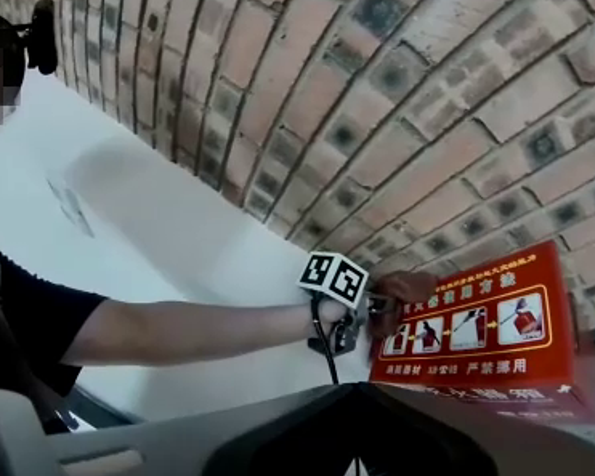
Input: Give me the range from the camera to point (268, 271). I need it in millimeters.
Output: 542 millimetres.
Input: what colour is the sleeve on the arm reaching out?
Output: Black
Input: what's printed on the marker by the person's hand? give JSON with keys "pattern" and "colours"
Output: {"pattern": "square fiducial-style codes", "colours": ["black", "white"]}
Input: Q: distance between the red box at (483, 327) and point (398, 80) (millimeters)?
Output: 337 millimetres.
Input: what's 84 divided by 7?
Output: 84 divided by 7 is 12.
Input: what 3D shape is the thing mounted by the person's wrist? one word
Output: Cube
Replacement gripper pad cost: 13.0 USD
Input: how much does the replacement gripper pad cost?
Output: 13.0 USD
